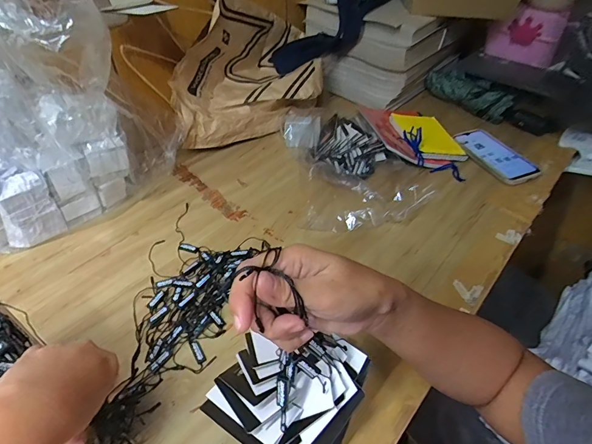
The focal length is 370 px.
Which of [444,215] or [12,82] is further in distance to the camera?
[444,215]

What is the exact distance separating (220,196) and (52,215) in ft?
0.78

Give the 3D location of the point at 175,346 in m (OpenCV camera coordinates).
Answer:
(-0.136, 0.141, 0.419)

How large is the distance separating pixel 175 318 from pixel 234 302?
0.27 metres

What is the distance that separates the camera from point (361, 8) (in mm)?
793

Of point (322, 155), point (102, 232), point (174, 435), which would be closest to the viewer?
point (174, 435)

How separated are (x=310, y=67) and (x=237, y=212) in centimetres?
34.8

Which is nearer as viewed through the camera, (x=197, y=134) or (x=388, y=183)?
(x=388, y=183)

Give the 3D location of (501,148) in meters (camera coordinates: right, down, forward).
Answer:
(0.384, -0.138, 0.689)

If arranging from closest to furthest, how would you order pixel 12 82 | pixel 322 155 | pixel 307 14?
pixel 12 82 < pixel 322 155 < pixel 307 14

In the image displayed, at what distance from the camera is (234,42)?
694 millimetres

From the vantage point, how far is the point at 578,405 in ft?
0.87

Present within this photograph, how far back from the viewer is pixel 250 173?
645mm

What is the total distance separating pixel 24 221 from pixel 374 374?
0.48m

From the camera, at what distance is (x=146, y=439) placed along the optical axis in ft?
1.16

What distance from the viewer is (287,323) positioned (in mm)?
233

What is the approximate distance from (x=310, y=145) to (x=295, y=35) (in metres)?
0.31

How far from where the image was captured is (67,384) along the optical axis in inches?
8.72

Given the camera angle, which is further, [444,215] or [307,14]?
[307,14]

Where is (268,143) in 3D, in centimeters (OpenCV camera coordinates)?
(-5.2, -15.1, 71.4)

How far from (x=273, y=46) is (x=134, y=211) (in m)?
0.47

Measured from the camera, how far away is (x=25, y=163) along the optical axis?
1.495 feet

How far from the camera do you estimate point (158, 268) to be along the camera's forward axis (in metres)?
0.50
